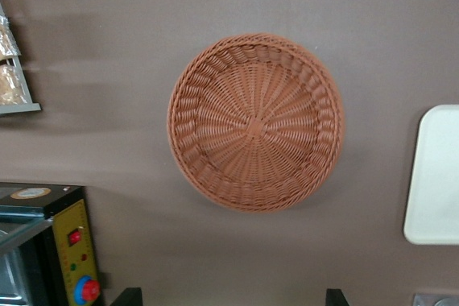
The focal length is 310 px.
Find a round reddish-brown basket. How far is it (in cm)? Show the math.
Location: (256, 110)
Opposite edges: (256, 34), (256, 211)
Span in the image = 211 - 34 = 177 px
Physical span ≈ 28.9 cm
Depth = focal length * physical span / span in the image = 310 * 28.9 / 177 = 50.6 cm
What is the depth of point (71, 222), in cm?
58.3
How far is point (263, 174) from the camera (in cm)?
58.2
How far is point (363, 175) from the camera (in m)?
0.59
